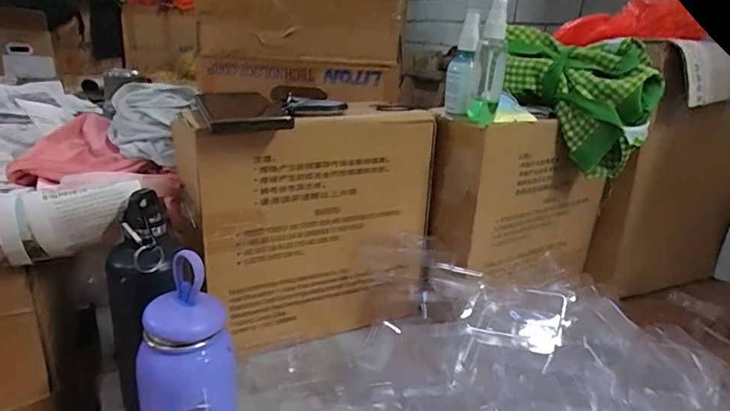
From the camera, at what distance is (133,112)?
625mm

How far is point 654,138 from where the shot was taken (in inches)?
27.04

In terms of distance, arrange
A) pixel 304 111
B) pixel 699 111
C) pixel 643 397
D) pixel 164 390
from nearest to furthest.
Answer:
1. pixel 164 390
2. pixel 643 397
3. pixel 304 111
4. pixel 699 111

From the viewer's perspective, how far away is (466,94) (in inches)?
22.73

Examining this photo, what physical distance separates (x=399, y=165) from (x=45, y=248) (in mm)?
370

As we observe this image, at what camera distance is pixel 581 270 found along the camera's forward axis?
76.7 centimetres

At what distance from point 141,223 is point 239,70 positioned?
0.42 metres

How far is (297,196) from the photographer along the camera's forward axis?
1.761 ft

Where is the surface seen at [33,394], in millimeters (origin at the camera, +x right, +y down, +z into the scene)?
(-349, 200, 508)

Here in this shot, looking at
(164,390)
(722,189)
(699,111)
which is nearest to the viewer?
(164,390)

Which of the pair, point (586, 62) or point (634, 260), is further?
point (634, 260)

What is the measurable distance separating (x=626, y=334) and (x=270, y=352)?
0.39m

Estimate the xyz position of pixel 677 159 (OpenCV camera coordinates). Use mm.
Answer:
(458, -67, 712)

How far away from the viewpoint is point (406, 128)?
570mm

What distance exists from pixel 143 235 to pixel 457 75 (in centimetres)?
39.3

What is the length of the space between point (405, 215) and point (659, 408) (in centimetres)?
32.4

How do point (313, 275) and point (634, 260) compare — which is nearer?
point (313, 275)

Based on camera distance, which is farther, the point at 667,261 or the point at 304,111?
the point at 667,261

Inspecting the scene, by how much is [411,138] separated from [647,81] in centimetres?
28.0

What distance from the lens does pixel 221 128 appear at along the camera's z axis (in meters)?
0.46

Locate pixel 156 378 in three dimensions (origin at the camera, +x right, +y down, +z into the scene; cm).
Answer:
(-16.3, 13.5, 37.7)

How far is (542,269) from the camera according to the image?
2.227 feet

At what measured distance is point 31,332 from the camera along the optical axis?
19.35 inches
